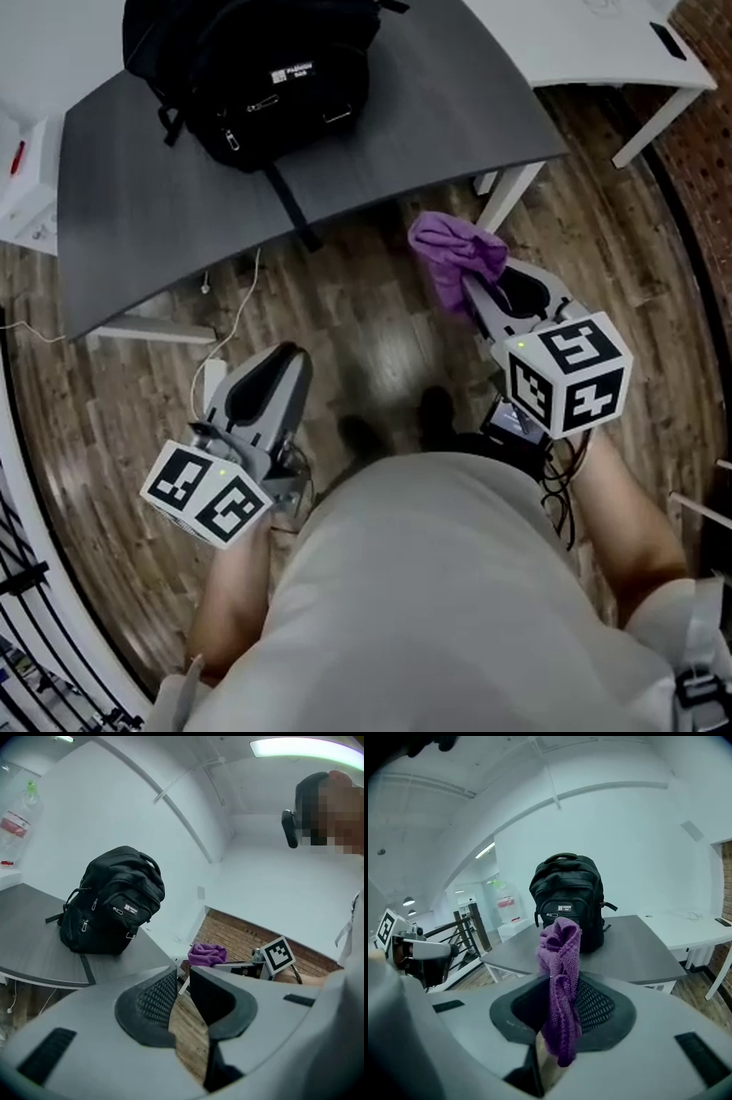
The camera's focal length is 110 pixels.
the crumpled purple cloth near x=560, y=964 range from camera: 86 mm.
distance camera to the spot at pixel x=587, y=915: 411 mm.
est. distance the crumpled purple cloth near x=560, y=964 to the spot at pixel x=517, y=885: 1389 mm.
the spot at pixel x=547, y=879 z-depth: 424 mm.
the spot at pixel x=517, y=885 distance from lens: 1328 mm.
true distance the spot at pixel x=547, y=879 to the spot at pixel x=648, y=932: 687 mm.
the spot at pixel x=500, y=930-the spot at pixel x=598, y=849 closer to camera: The spot at pixel x=598, y=849.
